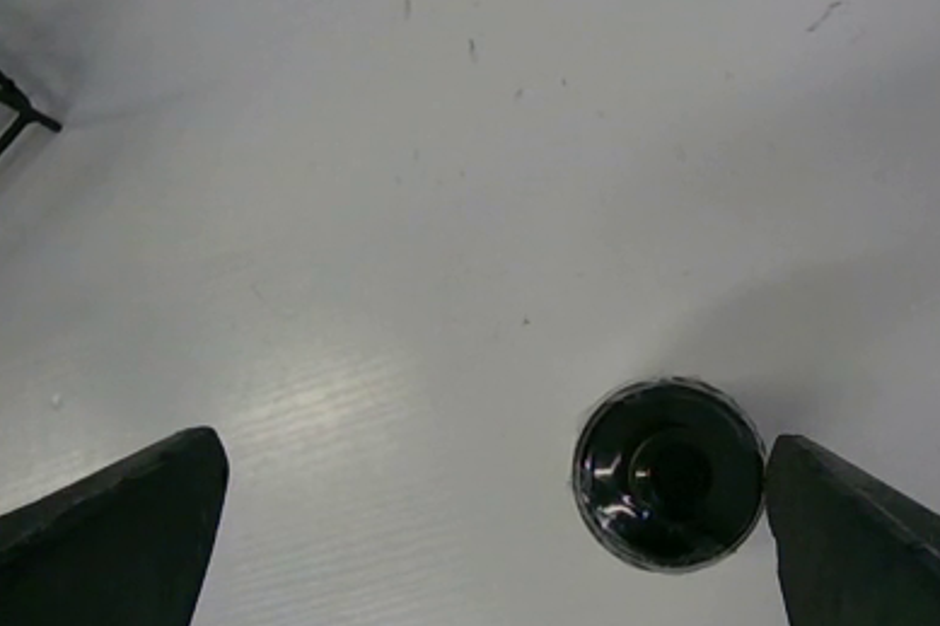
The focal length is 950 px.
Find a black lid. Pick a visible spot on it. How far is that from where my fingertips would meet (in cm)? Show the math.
Where the fingertips would meet: pixel (491, 455), depth ≈ 14.9 cm
Black lid: pixel (668, 455), depth ≈ 27.3 cm
Ahead = object depth - fingertip depth = 27.3 - 14.9 = 12.4 cm
Right of the fingertips ≈ 4.6 cm
Down from the fingertips ≈ 1.5 cm
Distance = √(ahead² + right² + down²) = √(12.4² + 4.6² + 1.5²) = 13.3 cm
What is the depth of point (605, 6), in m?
0.41
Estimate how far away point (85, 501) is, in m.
0.11
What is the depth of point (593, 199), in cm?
39.8
